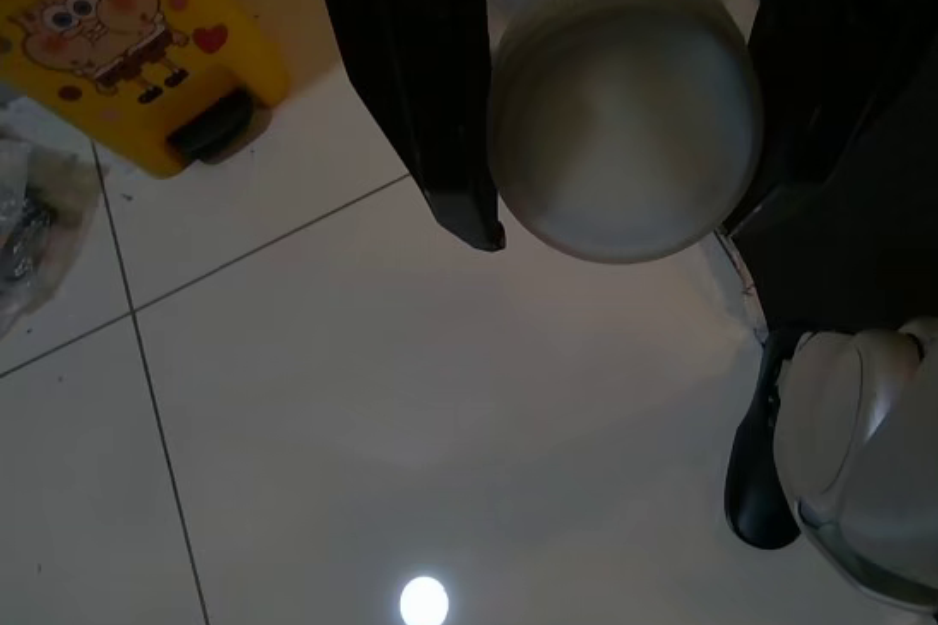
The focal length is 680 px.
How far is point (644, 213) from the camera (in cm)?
9.0
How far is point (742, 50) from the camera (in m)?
0.08
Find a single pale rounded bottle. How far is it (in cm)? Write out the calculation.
Pixel: (623, 120)
Opposite edges: (492, 86), (757, 81)
Size in the image = √((757 − 492)² + (86 − 81)²) = 265 px
Physical size ≈ 3.2 cm
Distance from the camera = focal length × physical size / size in the image = 680 × 3.2 / 265 = 8.2 cm
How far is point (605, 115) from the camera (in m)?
0.08
